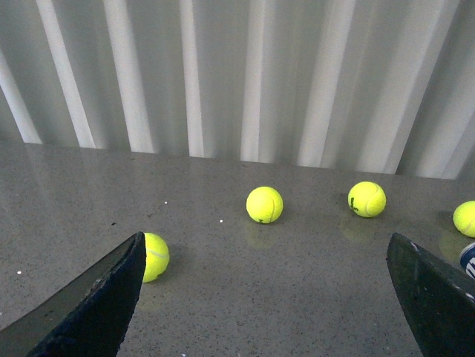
The arm's lateral step to align the jaws with the can at <467, 256> is 313 mm right.
The forward offset of the can at <467, 256> from the gripper's fingertips along the gripper's axis is 225 mm.
On the wrist cam picture, the can at <467, 256> is away from where the fingers aim, vertically, by 224 mm down.
